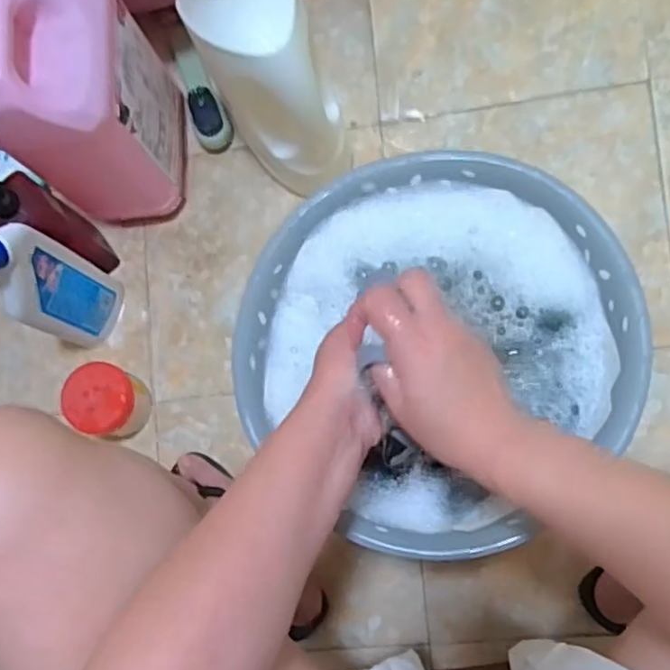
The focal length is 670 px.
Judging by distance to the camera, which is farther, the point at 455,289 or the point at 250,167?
the point at 250,167

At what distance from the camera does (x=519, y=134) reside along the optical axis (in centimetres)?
72.9

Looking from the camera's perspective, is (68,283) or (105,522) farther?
(68,283)

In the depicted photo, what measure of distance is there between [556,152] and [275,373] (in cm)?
40.0

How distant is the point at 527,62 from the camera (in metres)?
0.74

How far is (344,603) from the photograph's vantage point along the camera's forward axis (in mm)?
641

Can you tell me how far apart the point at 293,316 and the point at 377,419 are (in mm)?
148

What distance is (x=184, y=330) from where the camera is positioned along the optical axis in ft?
2.37

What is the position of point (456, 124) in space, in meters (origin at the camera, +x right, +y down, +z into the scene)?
(0.128, -0.213, 0.741)

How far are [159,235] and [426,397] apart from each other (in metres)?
0.47

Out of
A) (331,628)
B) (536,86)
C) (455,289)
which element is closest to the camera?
(455,289)

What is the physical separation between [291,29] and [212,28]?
0.06 meters

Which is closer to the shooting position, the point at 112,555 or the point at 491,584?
the point at 112,555

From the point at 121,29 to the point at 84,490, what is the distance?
0.45 m

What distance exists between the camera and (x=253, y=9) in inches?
21.47

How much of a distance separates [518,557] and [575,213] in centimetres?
34.8

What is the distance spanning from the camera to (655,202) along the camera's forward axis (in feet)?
2.28

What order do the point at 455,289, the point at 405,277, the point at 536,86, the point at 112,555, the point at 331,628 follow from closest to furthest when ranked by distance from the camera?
the point at 112,555 → the point at 405,277 → the point at 455,289 → the point at 331,628 → the point at 536,86

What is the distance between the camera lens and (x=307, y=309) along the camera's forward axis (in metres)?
0.53

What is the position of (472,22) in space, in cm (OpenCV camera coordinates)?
(14.2, -31.3, 74.4)

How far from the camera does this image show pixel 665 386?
660mm

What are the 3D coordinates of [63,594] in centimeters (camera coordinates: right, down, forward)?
(-13.0, 12.5, 30.5)

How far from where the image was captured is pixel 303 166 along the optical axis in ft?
2.23
